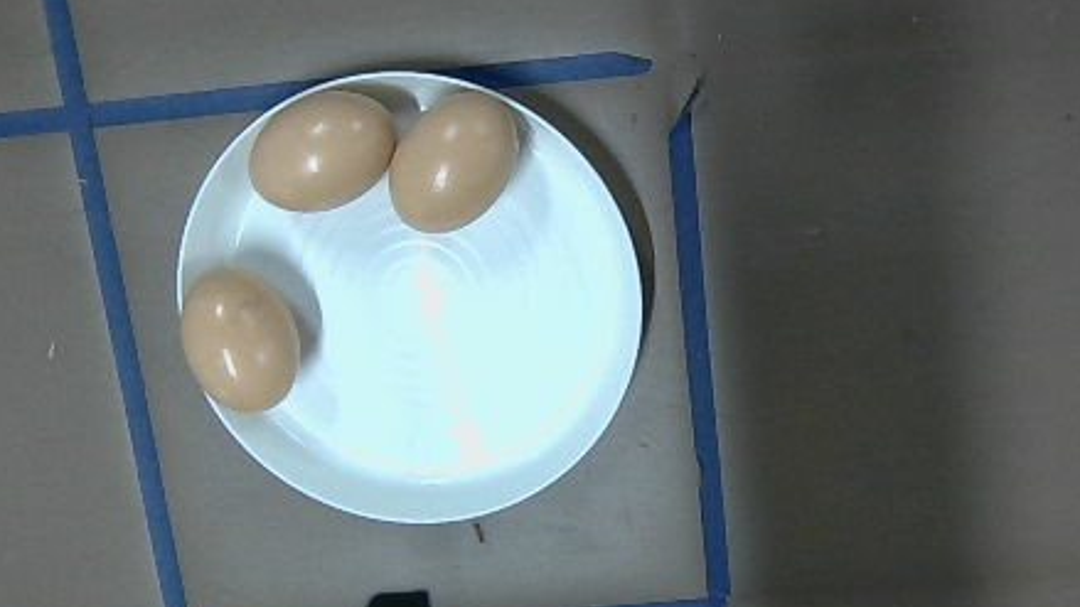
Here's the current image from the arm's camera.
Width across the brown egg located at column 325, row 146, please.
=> 51 mm.
